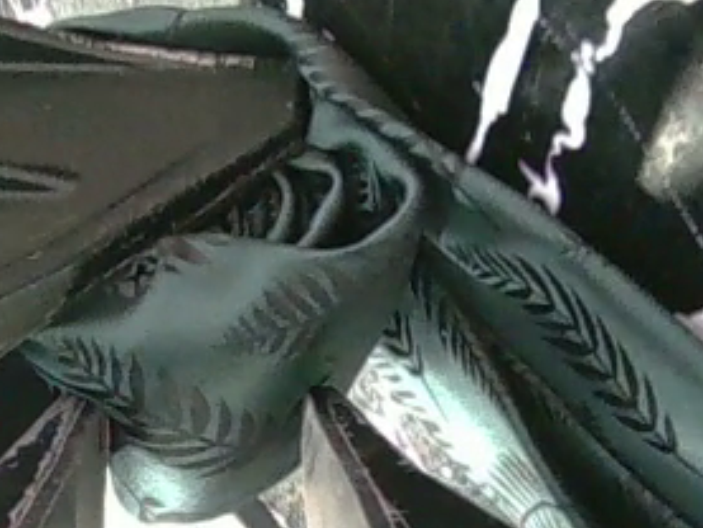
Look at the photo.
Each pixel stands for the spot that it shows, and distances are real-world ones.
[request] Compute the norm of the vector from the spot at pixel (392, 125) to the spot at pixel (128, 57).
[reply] About 3.9 cm.
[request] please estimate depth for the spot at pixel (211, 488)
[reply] About 14.0 cm.
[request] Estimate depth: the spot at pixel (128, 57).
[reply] About 13.7 cm.
